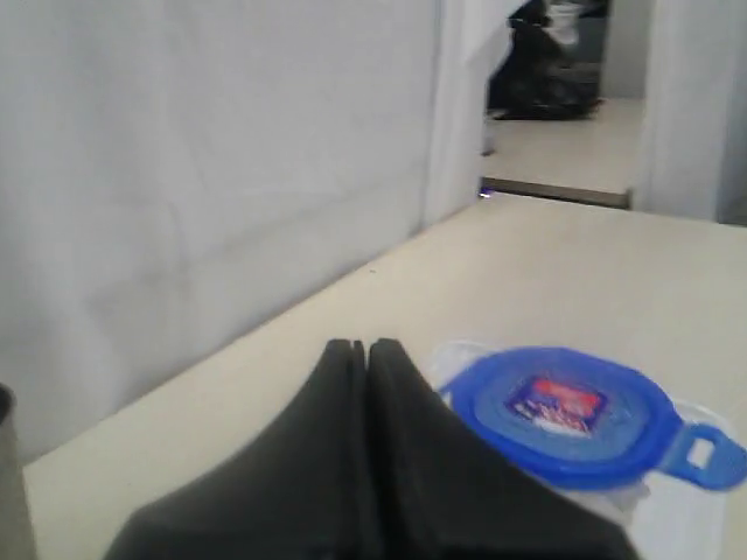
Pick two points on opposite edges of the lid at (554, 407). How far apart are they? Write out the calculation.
Actual span ~ 8.6 cm
Endpoints: (473, 364), (660, 463)
Apparent span = sqrt((660 - 473)**2 + (463 - 364)**2) = 212 px
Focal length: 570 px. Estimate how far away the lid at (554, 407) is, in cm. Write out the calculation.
Distance from the camera = focal length * actual span / apparent span = 570 * 8.6 / 212 = 23.1 cm
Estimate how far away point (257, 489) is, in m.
0.06
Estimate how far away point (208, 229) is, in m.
0.59
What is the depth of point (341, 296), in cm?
72.5
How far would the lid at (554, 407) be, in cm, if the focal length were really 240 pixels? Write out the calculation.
Distance from the camera = focal length * actual span / apparent span = 240 * 8.6 / 212 = 9.7 cm
